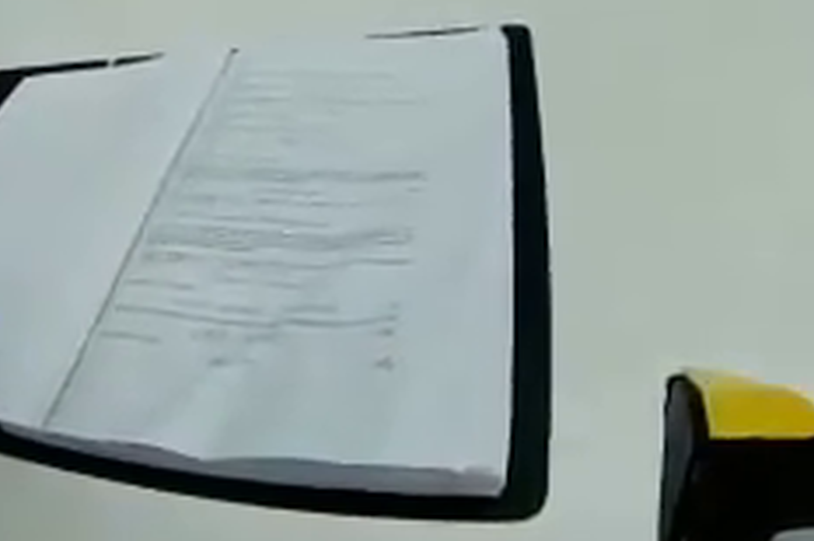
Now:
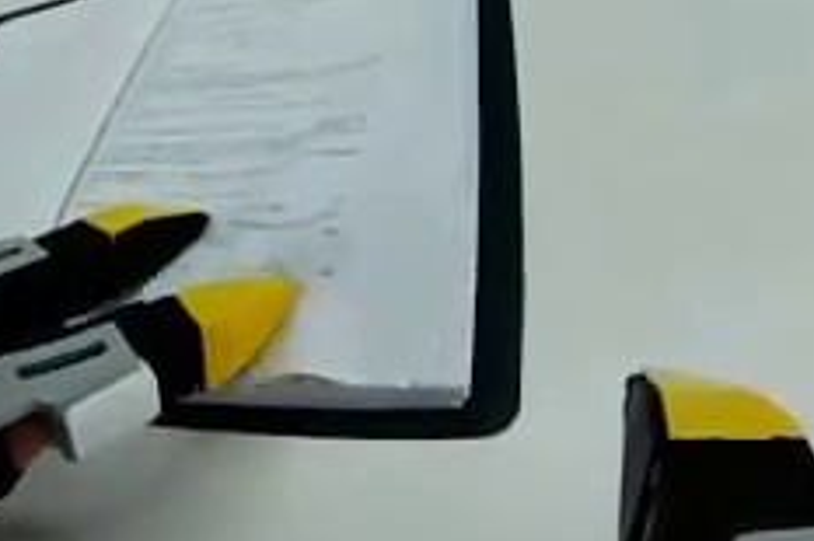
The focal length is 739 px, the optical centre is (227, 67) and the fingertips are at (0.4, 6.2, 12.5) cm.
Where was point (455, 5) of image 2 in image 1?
[491, 127]
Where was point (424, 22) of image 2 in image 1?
[463, 142]
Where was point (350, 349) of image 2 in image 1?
[398, 438]
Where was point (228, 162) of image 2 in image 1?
[278, 255]
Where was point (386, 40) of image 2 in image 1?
[428, 155]
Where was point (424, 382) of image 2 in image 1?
[470, 466]
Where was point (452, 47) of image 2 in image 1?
[489, 168]
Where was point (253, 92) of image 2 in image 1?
[299, 189]
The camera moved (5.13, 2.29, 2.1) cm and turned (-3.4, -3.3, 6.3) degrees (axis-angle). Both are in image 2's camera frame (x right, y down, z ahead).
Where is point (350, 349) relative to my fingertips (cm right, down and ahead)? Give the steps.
In image 1: (398, 438)
Lens distortion: too large to triangulate
Depth by eye ≈ 21.5 cm
Right of the camera ≈ 3.8 cm
Down from the camera ≈ 8.7 cm
Offset = (right, down, depth) − fingertips = (3.8, 8.7, 21.5) − (0.4, 6.2, 12.5) = (3.4, 2.5, 9.0) cm
Is that point where the fingertips would close? no
